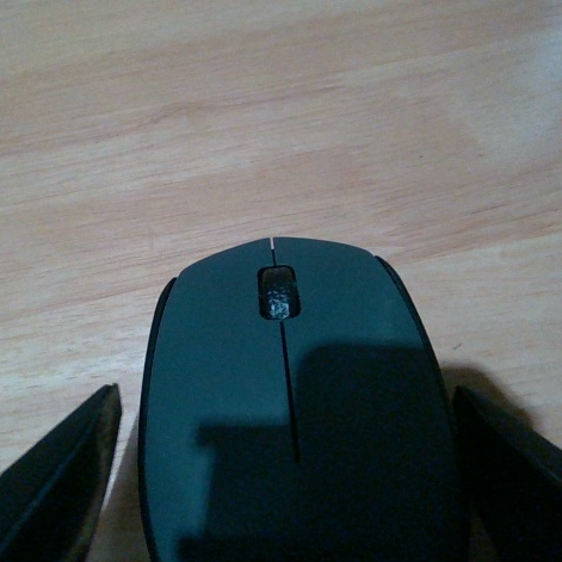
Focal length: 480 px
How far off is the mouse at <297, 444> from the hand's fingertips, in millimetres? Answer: About 22 millimetres straight-line.
